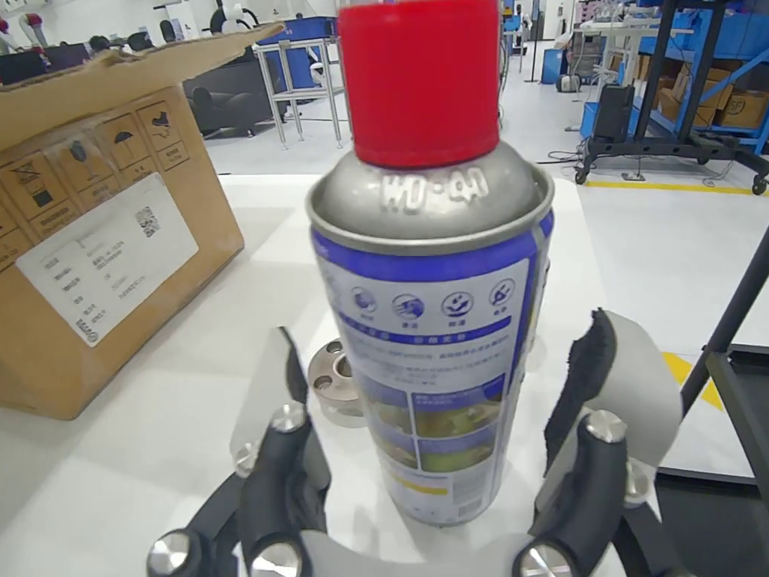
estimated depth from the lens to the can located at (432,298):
7.7 centimeters
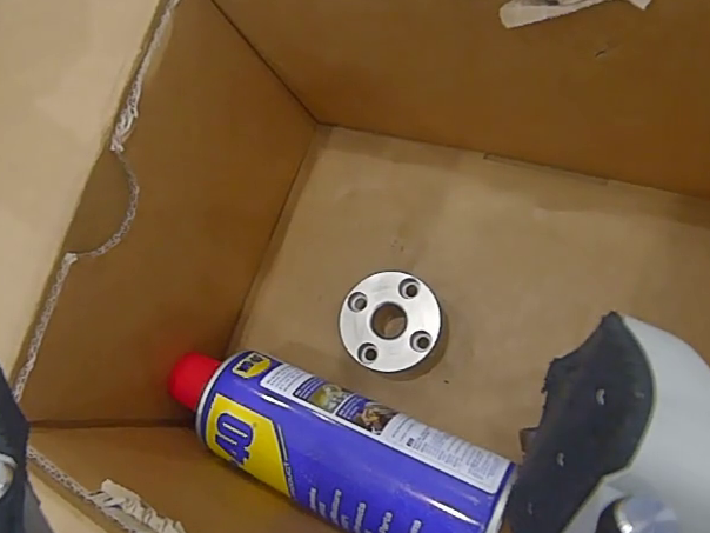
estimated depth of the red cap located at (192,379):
33.2 centimeters
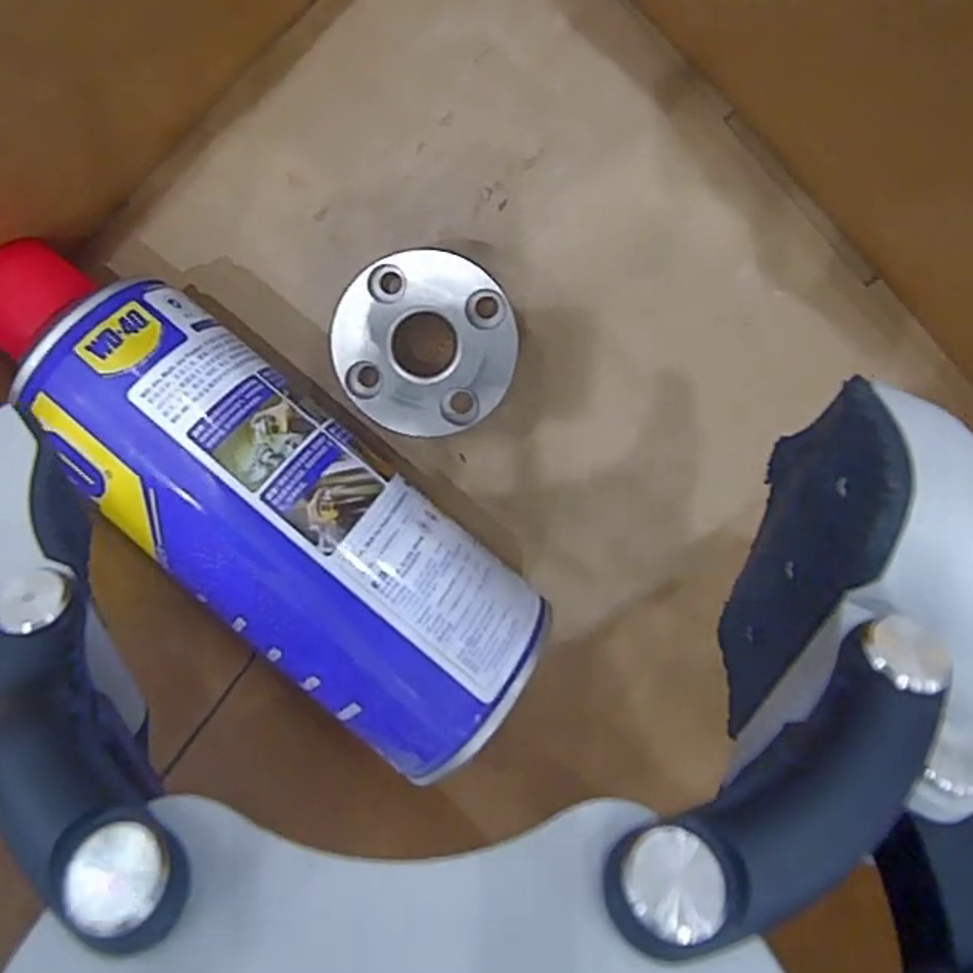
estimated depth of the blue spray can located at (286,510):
19.2 centimeters
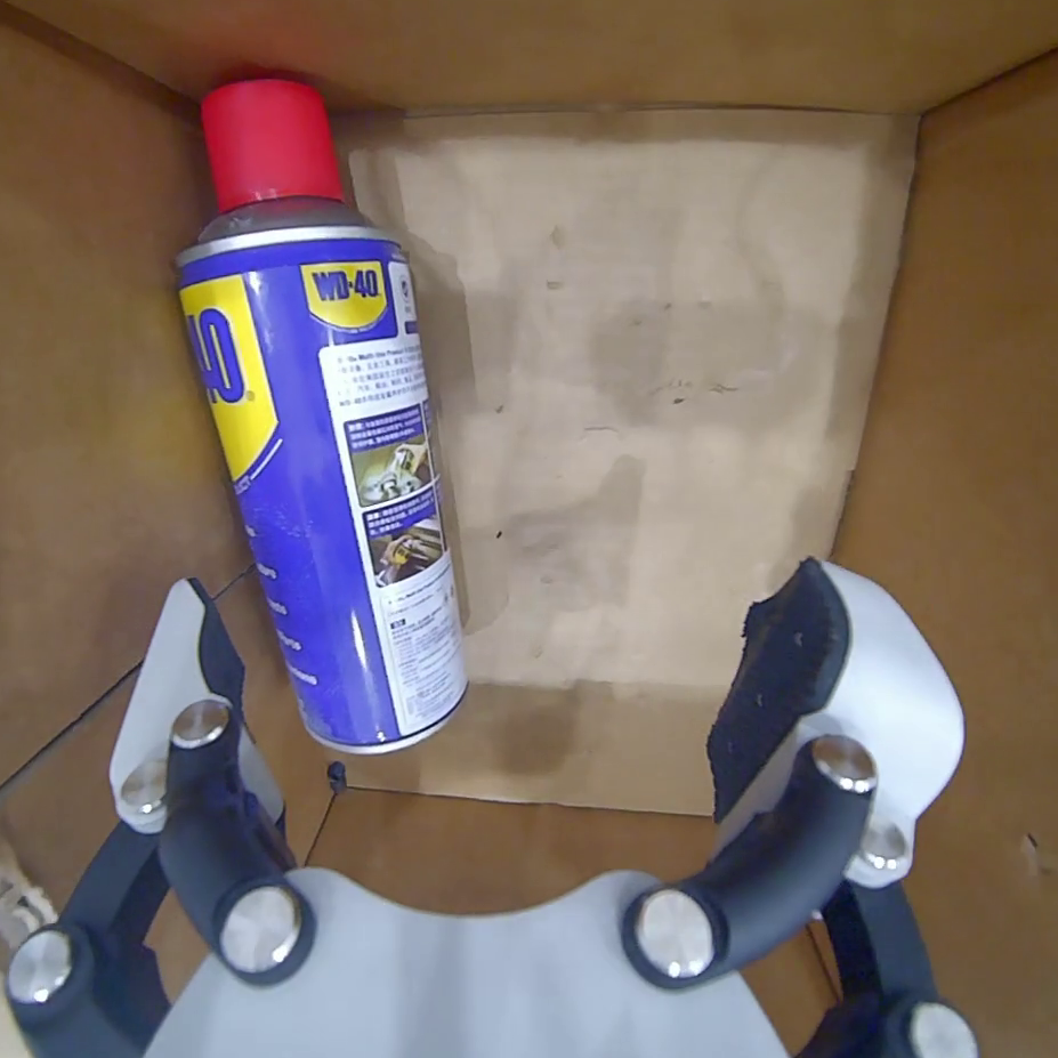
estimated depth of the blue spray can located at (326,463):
14.3 centimeters
